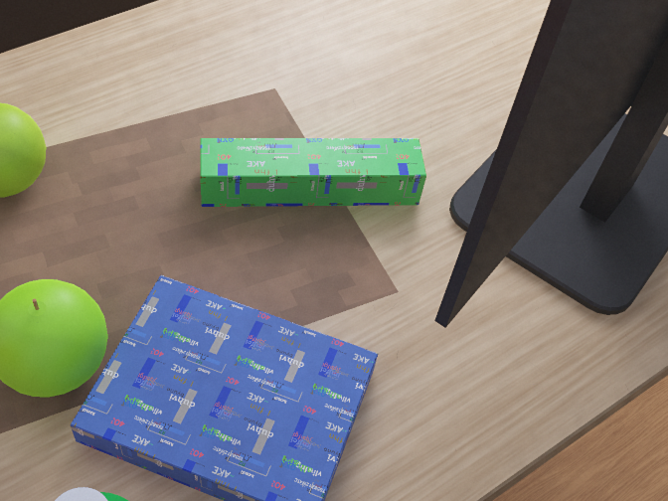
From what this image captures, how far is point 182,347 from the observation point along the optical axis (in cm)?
59.5

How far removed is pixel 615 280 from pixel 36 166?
1.552 feet

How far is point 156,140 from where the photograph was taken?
0.746m

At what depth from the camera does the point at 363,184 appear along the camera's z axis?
2.298 feet

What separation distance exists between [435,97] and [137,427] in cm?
43.1

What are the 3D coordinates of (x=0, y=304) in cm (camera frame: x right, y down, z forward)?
(-22.1, 3.6, 55.9)

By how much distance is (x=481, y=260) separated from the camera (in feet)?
1.589

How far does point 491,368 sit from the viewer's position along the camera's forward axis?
0.641m

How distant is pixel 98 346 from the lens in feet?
1.865

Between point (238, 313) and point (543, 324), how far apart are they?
0.240 metres

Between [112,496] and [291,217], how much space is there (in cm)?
31.7

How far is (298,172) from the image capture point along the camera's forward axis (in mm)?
687

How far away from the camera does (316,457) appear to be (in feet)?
1.823

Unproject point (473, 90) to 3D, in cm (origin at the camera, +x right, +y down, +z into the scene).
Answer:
(13.5, -15.4, 82.3)

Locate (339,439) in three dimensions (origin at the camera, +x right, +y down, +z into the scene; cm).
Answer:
(0.4, 12.6, 56.5)

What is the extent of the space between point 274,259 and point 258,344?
9.9cm

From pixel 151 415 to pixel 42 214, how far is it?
0.219 meters

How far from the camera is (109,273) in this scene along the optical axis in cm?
65.8
